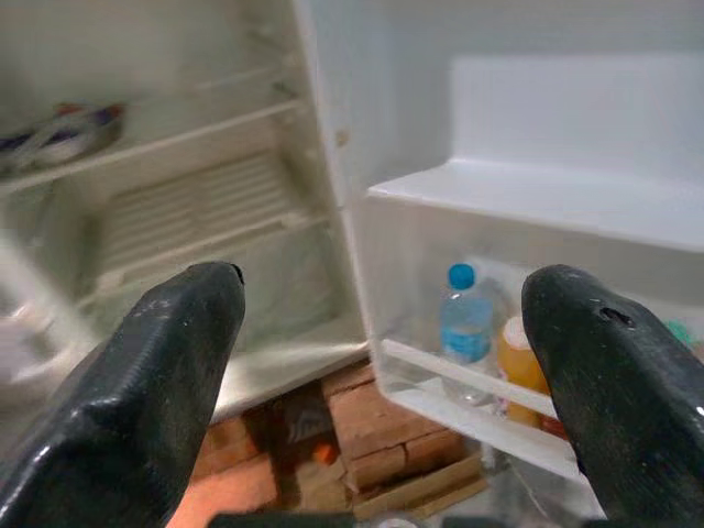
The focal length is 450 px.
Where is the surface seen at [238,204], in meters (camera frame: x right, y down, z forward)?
(-0.183, -0.095, 0.709)

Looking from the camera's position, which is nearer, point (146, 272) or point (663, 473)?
point (663, 473)

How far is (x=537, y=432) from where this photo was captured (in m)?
0.50

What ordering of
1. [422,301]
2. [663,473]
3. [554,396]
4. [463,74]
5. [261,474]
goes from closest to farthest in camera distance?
[663,473], [554,396], [463,74], [422,301], [261,474]

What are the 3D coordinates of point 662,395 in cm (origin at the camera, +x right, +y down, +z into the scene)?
(4.1, 1.8, 6.0)

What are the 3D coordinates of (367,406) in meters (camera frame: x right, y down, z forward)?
(0.022, 0.229, 0.723)

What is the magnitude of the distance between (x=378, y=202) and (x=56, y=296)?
0.43 meters

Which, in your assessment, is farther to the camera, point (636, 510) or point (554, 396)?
point (554, 396)

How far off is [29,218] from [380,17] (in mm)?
497

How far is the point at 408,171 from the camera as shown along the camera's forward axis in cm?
43.1

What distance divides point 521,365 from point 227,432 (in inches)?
20.26

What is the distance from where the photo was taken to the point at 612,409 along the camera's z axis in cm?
7.1

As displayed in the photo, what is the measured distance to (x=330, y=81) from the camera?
0.37m

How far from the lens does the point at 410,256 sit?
499mm

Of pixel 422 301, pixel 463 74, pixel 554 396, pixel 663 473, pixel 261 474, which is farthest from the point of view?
pixel 261 474

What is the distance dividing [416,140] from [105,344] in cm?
39.1

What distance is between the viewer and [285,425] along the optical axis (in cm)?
89.6

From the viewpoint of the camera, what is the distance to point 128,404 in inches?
2.26

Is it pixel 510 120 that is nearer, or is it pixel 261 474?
pixel 510 120

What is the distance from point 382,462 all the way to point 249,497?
242 millimetres

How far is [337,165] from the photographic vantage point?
40.7 centimetres

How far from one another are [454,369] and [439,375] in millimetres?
46

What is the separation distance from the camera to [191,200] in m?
0.74
